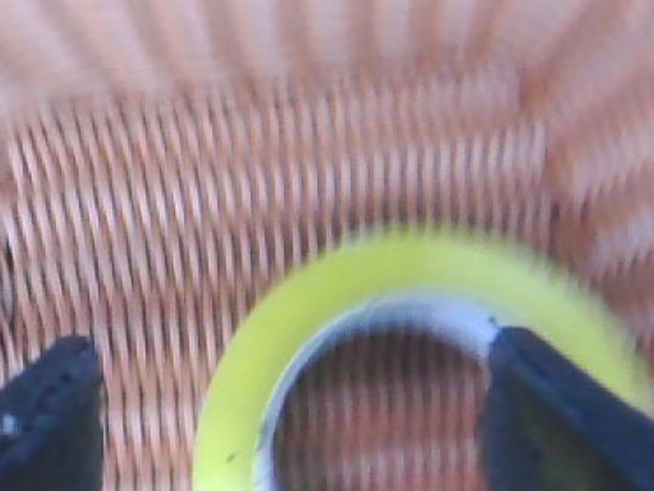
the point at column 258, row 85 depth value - 26.7 cm
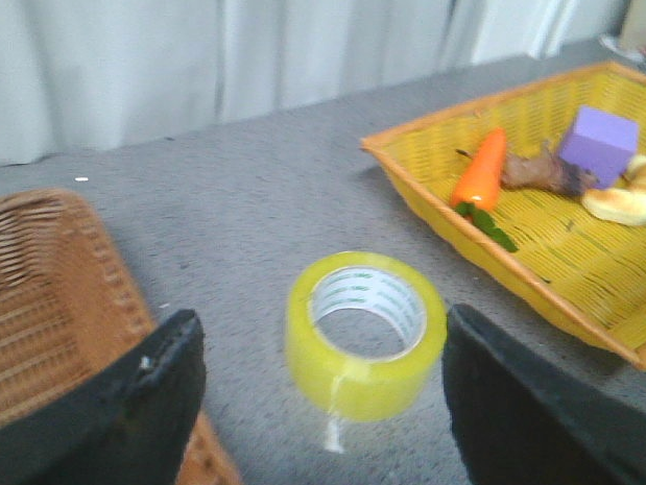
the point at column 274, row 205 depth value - 48.6 cm
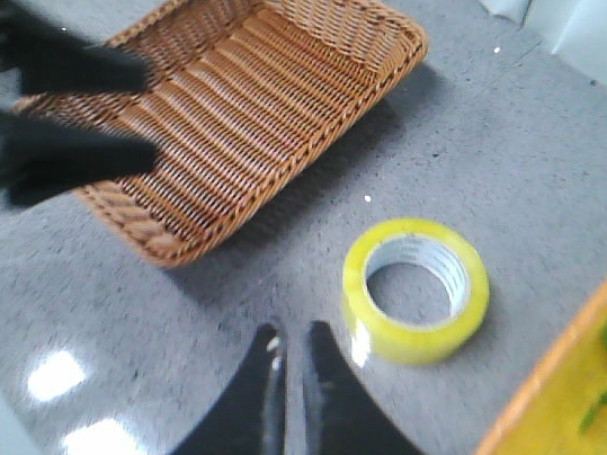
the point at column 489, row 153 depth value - 53.8 cm
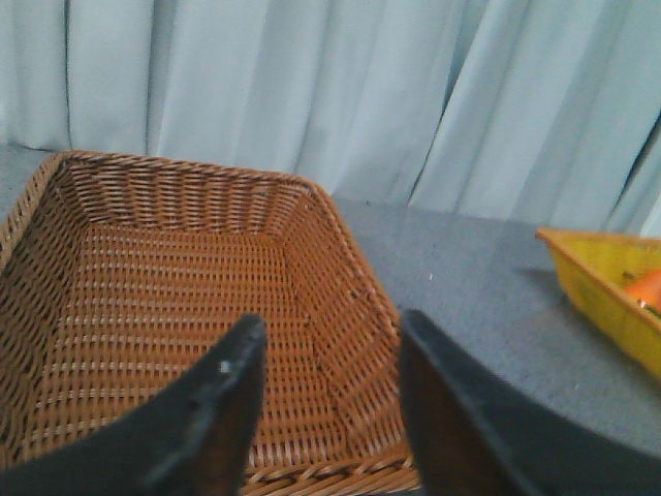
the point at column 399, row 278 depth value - 51.6 cm
